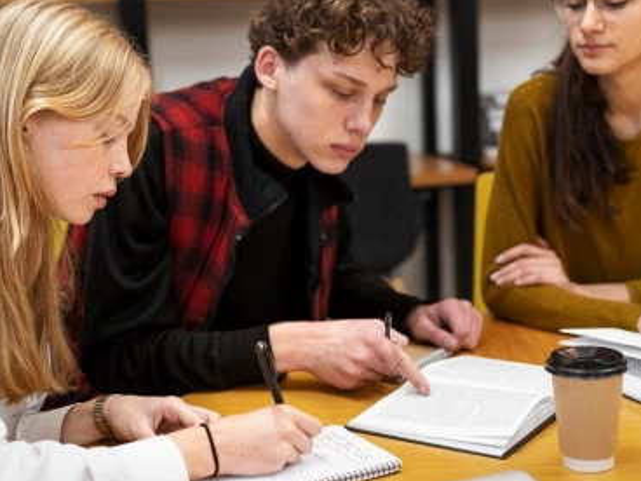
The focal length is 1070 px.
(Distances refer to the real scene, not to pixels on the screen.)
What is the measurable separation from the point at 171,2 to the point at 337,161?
2.01 m

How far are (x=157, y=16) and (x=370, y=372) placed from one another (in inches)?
91.2

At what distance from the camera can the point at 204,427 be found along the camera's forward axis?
1.16m

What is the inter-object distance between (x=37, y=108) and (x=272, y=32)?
602 millimetres

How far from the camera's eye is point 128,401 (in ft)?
4.25

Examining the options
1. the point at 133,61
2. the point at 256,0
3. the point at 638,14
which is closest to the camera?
the point at 133,61

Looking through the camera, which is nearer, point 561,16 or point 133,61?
point 133,61

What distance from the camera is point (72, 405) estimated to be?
1.38m

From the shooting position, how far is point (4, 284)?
1150 millimetres

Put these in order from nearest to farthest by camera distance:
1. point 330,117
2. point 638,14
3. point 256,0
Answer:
point 330,117 → point 638,14 → point 256,0

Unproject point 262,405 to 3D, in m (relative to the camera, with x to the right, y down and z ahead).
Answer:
(-0.08, 0.22, 1.43)

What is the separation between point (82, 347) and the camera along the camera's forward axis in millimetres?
1591

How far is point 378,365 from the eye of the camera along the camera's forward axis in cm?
145

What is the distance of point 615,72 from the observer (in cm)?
202

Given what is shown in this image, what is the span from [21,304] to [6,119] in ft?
0.68

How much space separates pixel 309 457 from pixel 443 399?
0.25 meters

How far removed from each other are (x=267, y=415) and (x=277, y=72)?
69 centimetres

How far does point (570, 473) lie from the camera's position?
1.17 m

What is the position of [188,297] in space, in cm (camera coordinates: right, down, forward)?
(-21, 9, 170)

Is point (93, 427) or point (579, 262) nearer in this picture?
point (93, 427)

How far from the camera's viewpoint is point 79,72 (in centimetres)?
116

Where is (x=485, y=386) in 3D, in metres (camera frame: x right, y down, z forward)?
(0.22, 0.19, 1.43)

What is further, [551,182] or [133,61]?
[551,182]
